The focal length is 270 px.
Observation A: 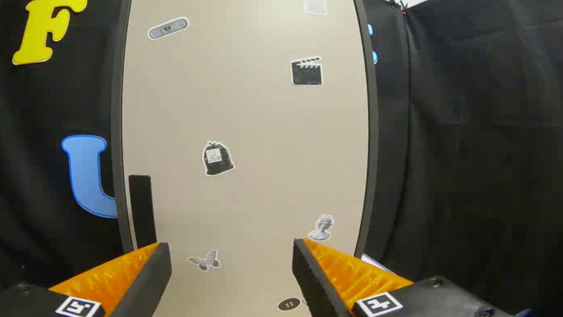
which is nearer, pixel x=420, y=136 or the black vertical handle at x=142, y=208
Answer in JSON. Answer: {"estimate": "black vertical handle at x=142, y=208"}
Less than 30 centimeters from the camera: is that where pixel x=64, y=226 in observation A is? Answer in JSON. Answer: {"estimate": false}
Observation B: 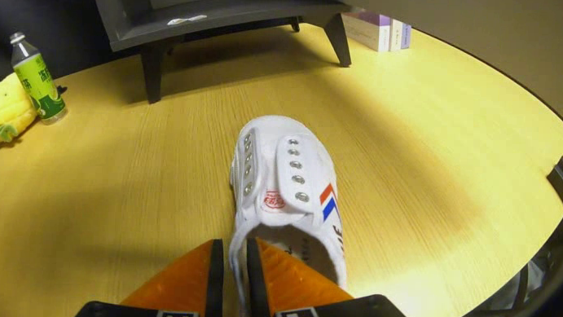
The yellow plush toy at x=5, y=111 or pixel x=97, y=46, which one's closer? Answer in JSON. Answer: {"estimate": "yellow plush toy at x=5, y=111"}
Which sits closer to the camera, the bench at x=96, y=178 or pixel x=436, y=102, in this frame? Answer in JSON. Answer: {"estimate": "bench at x=96, y=178"}
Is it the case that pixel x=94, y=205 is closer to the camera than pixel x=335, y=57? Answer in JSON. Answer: {"estimate": true}
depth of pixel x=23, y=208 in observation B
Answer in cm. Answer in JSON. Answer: {"estimate_cm": 19.8}
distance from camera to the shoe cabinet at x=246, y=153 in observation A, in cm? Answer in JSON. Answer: {"estimate_cm": 33.4}
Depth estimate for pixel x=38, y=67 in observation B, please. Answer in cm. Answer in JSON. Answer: {"estimate_cm": 25.4}
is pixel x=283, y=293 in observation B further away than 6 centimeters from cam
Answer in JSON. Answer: {"estimate": true}
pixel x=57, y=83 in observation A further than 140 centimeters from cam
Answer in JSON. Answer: {"estimate": false}
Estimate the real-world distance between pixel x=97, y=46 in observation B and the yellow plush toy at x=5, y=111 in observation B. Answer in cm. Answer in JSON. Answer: {"estimate_cm": 34.9}
